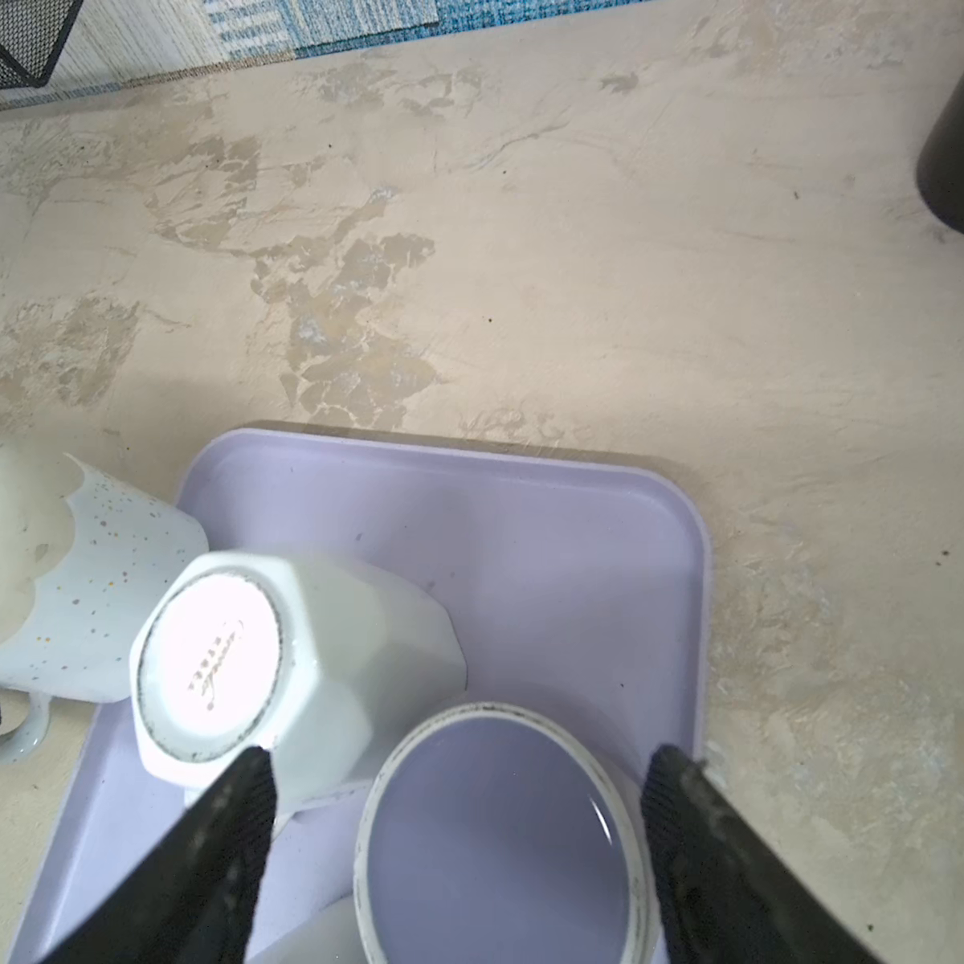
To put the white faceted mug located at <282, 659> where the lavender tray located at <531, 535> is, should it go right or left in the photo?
Right
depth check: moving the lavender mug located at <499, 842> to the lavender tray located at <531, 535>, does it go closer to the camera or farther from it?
Farther
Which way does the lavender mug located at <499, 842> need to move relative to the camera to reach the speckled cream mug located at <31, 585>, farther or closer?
Farther
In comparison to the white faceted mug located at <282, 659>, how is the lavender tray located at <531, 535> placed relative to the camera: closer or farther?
Farther
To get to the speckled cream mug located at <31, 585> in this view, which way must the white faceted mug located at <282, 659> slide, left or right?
Left
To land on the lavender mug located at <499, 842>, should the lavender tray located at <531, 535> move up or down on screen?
Down
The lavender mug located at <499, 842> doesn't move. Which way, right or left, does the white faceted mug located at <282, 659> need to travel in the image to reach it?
Right
